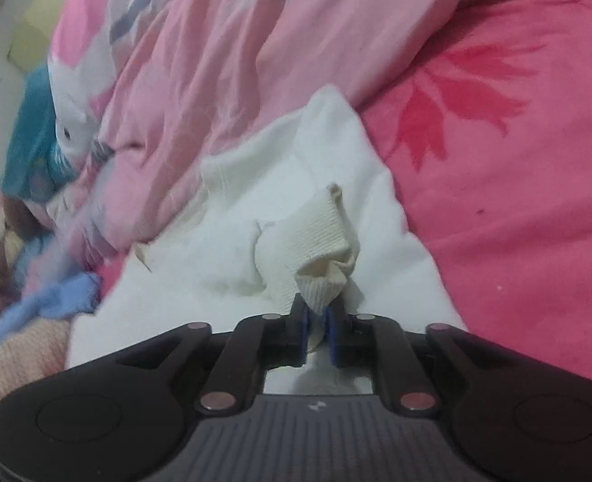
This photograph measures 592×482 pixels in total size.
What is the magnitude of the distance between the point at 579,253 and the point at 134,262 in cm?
41.0

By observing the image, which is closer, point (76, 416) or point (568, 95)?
point (76, 416)

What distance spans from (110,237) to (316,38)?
1.166 feet

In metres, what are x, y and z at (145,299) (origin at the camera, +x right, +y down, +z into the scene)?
(-0.146, 0.057, 0.304)

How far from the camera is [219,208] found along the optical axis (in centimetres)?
27.2

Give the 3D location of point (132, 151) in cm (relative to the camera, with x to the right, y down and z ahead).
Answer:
(-22.0, -11.7, 40.8)

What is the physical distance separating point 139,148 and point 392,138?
13.13 inches

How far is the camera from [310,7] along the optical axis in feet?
0.737

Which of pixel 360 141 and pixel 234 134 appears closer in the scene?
pixel 360 141

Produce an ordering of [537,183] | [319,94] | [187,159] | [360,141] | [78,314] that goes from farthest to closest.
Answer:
[78,314] → [187,159] → [319,94] → [360,141] → [537,183]

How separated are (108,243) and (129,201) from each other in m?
0.100

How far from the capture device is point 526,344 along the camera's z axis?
0.090 meters

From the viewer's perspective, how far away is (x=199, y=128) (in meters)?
0.293

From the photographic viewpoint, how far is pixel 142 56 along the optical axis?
36.0 centimetres

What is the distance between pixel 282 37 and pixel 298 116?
0.073 m

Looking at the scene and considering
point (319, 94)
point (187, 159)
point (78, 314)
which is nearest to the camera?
point (319, 94)

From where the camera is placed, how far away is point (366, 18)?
20.7 centimetres

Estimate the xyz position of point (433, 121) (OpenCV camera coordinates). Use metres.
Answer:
(0.081, -0.071, 0.181)

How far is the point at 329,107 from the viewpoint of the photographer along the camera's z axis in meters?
0.216

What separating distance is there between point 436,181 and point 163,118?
0.989 ft

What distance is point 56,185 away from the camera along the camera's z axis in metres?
0.687

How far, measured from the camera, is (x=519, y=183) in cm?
12.3

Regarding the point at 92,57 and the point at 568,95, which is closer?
the point at 568,95
